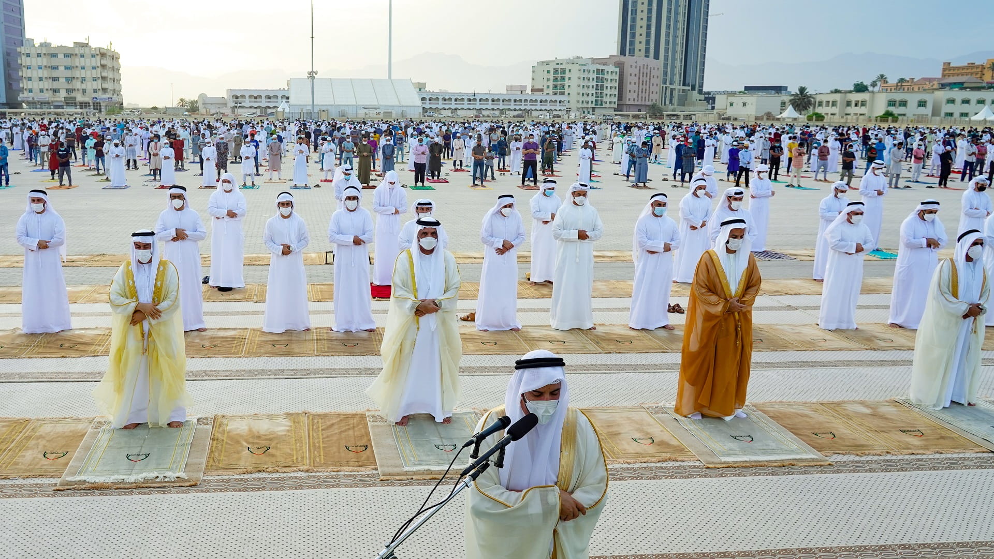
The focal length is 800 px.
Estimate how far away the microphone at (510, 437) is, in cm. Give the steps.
Edge pixels: (459, 475), (538, 420)
True span parallel to the image plane: about 33.3 cm
Span in the image = sqrt((538 - 459)^2 + (475 - 420)^2) = 96 px
Distance = focal length * true span / span in the image = 800 * 33.3 / 96 = 277.5 cm
